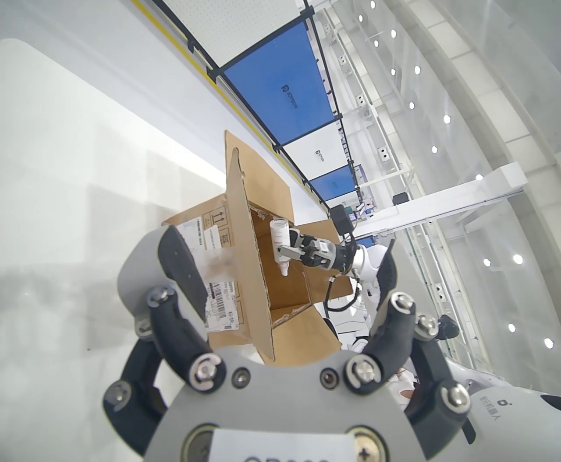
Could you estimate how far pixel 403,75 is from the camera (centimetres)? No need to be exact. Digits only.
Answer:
565
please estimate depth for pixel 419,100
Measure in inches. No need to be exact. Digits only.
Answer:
219
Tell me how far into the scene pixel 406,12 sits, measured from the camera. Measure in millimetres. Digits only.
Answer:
4619
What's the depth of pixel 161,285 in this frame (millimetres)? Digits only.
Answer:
81
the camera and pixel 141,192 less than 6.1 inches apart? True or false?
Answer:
false
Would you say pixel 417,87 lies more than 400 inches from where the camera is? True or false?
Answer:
false
